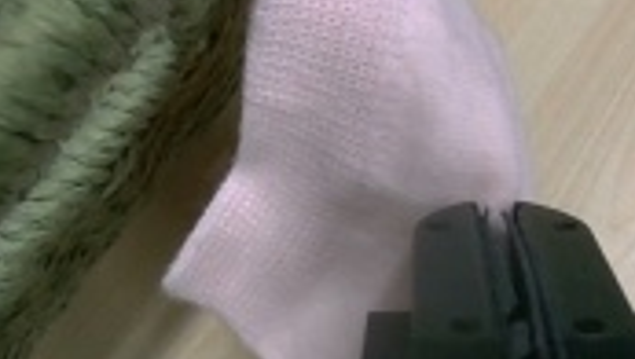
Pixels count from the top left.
**please estimate depth for the surface at (445, 71)
I need it in m. Just the number.**
0.115

**Estimate depth: the surface at (27, 239). I need it in m. Just the number.**
0.114

**Length of the straight line joining the surface at (23, 163) and the surface at (16, 291)? I need it in m. Just the number.**
0.055

